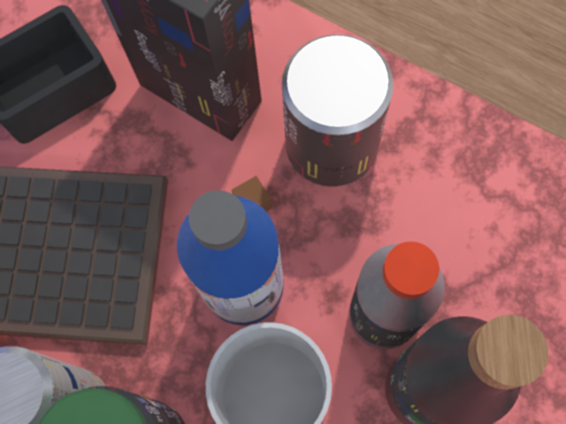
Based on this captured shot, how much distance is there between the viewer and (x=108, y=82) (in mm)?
595

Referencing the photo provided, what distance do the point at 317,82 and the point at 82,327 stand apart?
24.5 cm

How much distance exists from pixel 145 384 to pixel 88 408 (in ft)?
0.483

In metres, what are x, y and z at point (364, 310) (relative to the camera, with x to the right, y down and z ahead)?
(0.050, 0.061, 0.454)

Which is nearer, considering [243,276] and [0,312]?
[243,276]

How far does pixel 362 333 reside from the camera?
518mm

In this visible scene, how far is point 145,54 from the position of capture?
0.536 m

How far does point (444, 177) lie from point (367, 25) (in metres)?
0.882

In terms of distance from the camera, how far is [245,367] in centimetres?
53.7

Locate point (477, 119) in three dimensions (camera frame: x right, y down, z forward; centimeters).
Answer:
(15.6, -7.4, 59.5)

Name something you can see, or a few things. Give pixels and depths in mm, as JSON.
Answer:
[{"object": "bottle", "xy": [232, 257], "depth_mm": 411}]

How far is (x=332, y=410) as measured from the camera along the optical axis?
530 mm

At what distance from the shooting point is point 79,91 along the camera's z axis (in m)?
0.581

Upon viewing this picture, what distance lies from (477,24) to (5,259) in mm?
1089

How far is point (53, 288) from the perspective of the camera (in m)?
0.545

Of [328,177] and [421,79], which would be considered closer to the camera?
[328,177]

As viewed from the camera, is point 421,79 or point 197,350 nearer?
point 197,350

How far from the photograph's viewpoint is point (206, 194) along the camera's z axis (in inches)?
15.55
